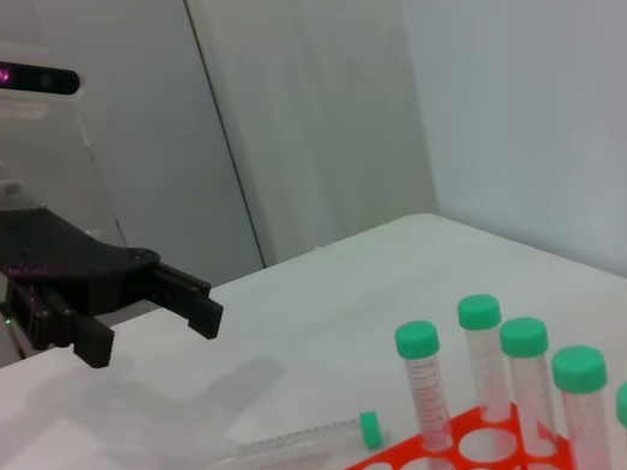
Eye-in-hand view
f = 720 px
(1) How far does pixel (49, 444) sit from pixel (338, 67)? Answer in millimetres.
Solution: 664mm
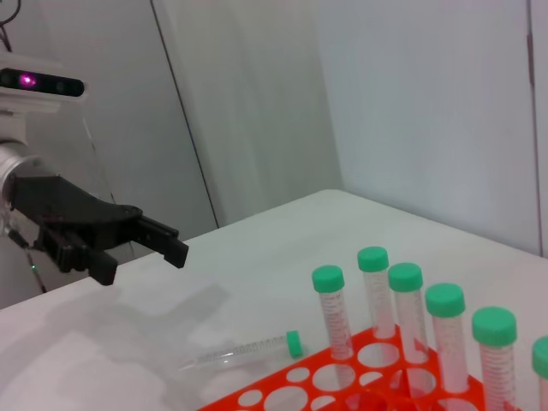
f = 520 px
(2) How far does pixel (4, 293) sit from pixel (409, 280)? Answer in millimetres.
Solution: 1488mm
